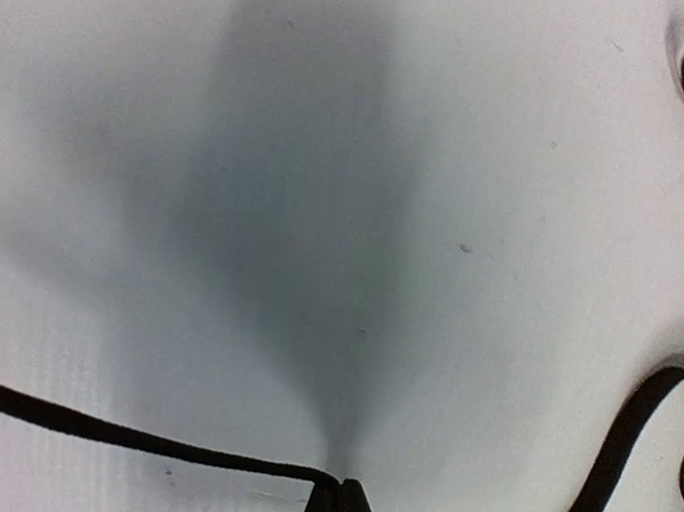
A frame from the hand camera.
<question>Less than 4 cm from the camera: is that where the spot at pixel x=96, y=374 is? Reply YES or NO.</question>
<answer>NO</answer>
<question>Calculate the distance from the spot at pixel x=397, y=211 to the spot at pixel x=532, y=354. Tell me briefly.</question>
<answer>Estimated: 5.1 cm.</answer>
<question>the spot at pixel x=235, y=361 further than 7 cm from cam
Reply YES or NO.</question>
<answer>YES</answer>
<question>How far is the spot at pixel x=22, y=298 from the spot at pixel x=221, y=264? Tell me briefly.</question>
<answer>Approximately 5.1 cm.</answer>
<question>Does the spot at pixel x=532, y=354 lie beyond 7 cm of the camera? Reply YES or NO.</question>
<answer>YES</answer>
<question>I want to know how far the spot at pixel x=221, y=264 is from the camera. Tell me briefly.</question>
<answer>9.4 cm or so.</answer>
<question>Quick check: how far is the spot at pixel x=235, y=361 from the spot at pixel x=96, y=374? Tell me briefly.</question>
<answer>Roughly 3.5 cm.</answer>
